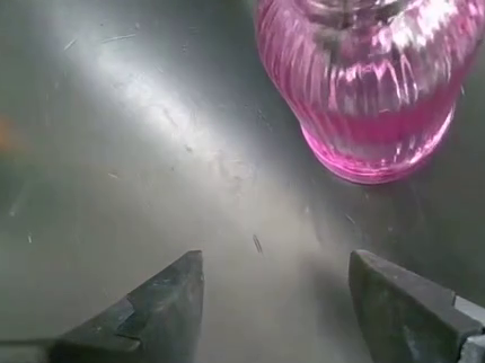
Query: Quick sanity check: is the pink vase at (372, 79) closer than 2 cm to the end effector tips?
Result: nope
